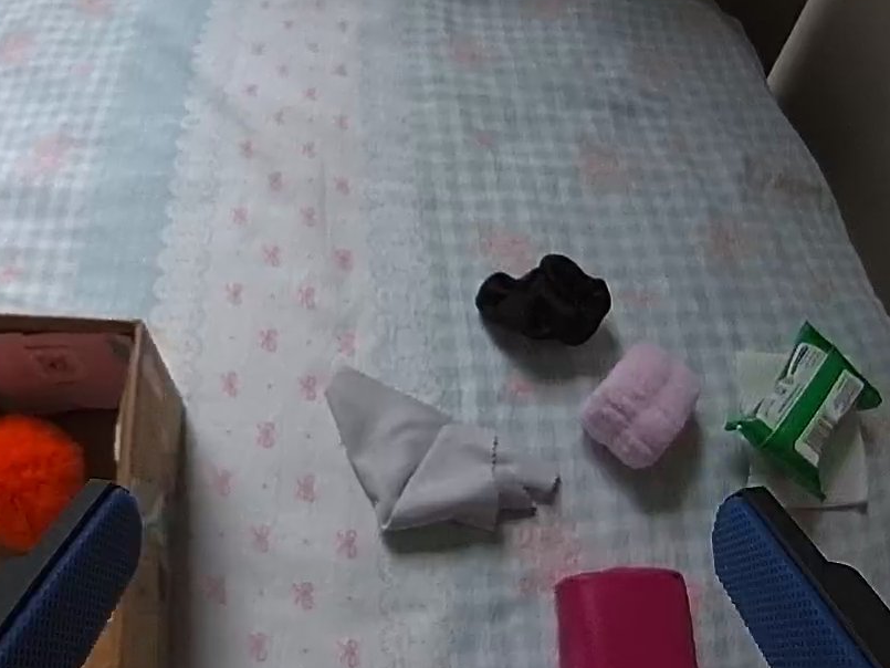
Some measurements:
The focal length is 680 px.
After a quarter turn to the right, which edge would the green wipes pack be closer to, the top or bottom?
bottom
If a tracker's offset is estimated x minus true x (rightward positive), and it put the estimate on the green wipes pack when the truth was the magenta pouch, is the offset positive or negative?
positive
Which of the magenta pouch or the green wipes pack would a wiper moving upward from the image's bottom border reach sooner?
the magenta pouch
Sweeping upward from the bottom border of the picture, would the orange pom-pom be reached after the magenta pouch?
yes
Drag the orange pom-pom horizontally toward the nearest side edge of the frame. Which of its sides is at the front, left or right?
left
For a person standing where the camera is and facing the same way, which hand, right or left, is nearer to the orange pom-pom?
left
